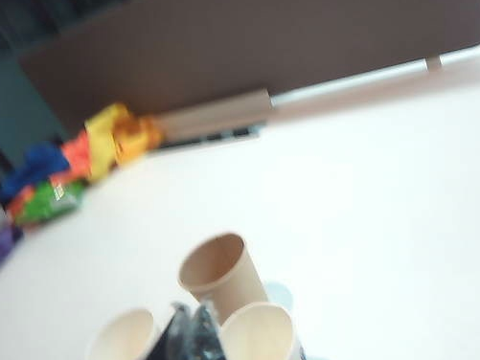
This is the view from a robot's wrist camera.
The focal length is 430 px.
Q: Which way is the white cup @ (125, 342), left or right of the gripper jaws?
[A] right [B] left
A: [B] left
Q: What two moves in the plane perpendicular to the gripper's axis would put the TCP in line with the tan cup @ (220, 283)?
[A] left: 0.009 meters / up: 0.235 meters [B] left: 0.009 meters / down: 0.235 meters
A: [B] left: 0.009 meters / down: 0.235 meters
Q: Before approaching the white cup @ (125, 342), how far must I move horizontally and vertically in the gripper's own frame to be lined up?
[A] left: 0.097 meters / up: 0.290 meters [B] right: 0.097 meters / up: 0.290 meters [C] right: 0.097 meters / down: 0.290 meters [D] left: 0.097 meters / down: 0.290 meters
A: [D] left: 0.097 meters / down: 0.290 meters
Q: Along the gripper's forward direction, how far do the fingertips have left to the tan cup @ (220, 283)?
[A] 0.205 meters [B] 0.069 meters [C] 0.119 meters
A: [A] 0.205 meters
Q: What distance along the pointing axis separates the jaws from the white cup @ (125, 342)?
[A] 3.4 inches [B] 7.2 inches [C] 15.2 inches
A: [B] 7.2 inches
